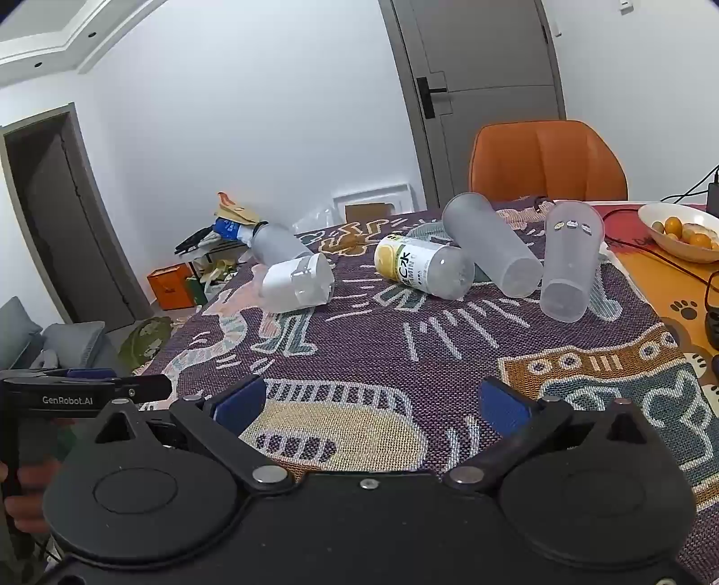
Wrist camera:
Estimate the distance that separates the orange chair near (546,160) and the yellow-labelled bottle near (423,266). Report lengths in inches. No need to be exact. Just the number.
28

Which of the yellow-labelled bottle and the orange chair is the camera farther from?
orange chair

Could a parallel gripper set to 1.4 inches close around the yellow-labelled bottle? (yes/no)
no

